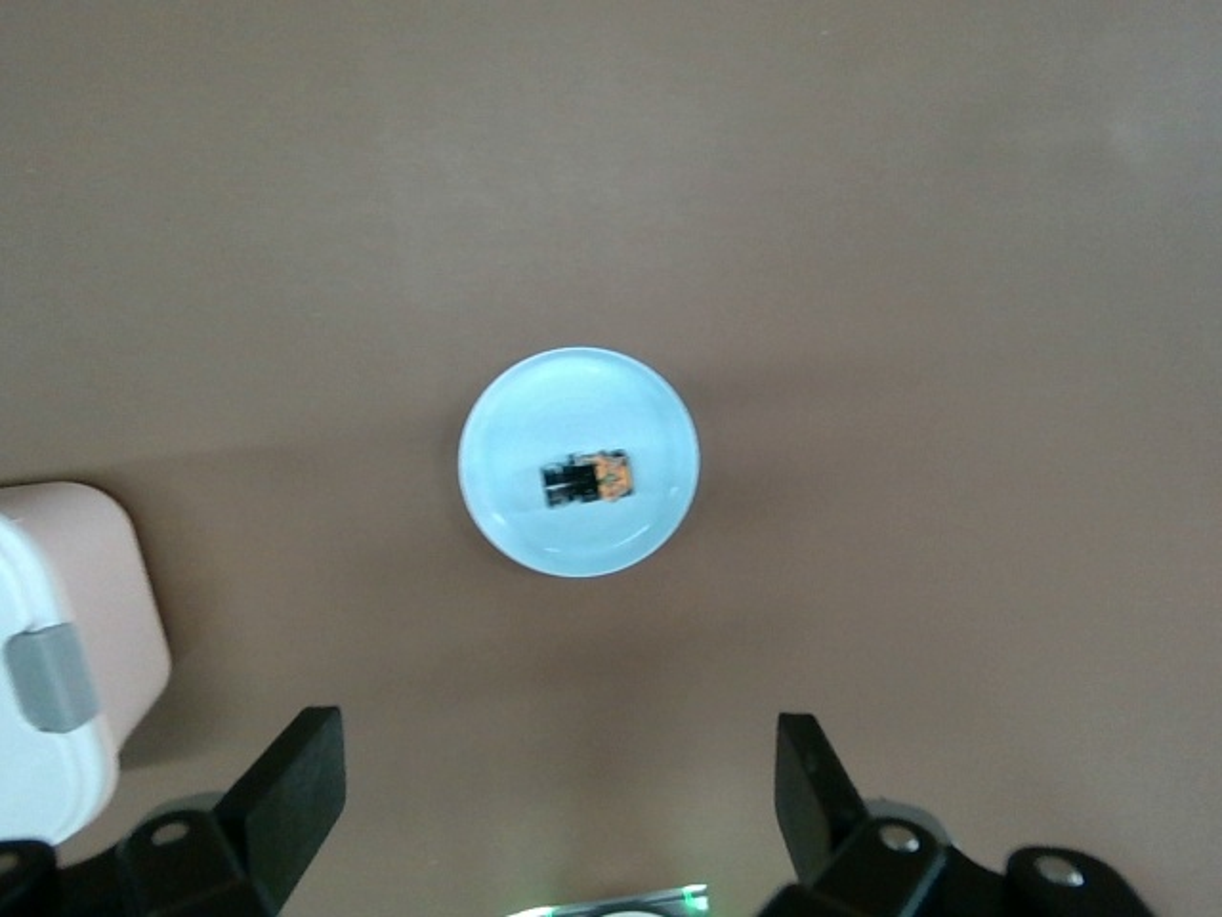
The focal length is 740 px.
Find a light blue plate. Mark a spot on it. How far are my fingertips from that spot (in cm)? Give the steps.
Where the fingertips would meet: at (566, 730), depth: about 16.4 cm
Light blue plate: at (575, 400), depth: about 57.8 cm
Ahead = object depth - fingertip depth = 57.8 - 16.4 = 41.4 cm
Right of the fingertips: about -2.0 cm
Down from the fingertips: about -10.8 cm
Total distance = sqrt(ahead^2 + right^2 + down^2) = sqrt(41.4^2 + (-2.0)^2 + (-10.8)^2) = 42.8 cm
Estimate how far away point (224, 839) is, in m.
0.11
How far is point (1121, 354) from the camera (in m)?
0.61
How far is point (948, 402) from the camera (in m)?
0.61
